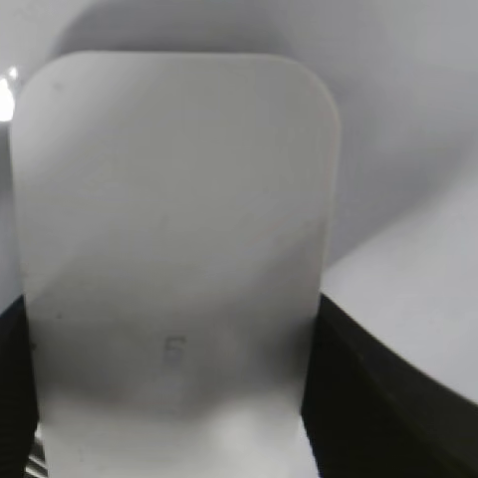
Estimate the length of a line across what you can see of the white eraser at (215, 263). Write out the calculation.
True size ≈ 6.0 cm
Edge pixels: (21, 263), (322, 263)
Size in pixels = 322 - 21 = 301 px
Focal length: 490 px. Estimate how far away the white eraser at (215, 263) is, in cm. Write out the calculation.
Depth = focal length × true size / size in pixels = 490 × 6.0 / 301 = 9.8 cm
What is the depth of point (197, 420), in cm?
11.0
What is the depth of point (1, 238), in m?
0.136
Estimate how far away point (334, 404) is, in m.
0.095
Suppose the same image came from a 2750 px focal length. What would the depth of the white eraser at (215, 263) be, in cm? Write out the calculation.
Depth = focal length × true size / size in pixels = 2750 × 6.0 / 301 = 54.8 cm
